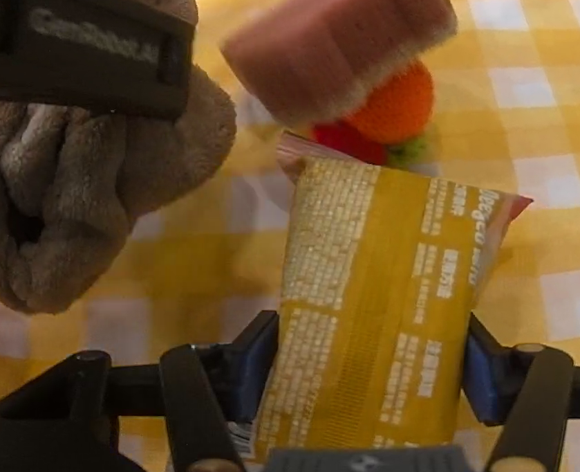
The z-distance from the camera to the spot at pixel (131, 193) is 14.1 cm.
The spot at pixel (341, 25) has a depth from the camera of 12.5 cm.
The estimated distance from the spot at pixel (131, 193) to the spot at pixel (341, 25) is 7.3 cm.
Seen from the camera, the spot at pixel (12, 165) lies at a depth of 12.2 cm.
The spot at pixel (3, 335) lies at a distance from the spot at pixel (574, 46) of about 30.0 cm.
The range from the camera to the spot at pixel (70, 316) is 19.9 cm.
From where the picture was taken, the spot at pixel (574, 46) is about 21.4 cm away.
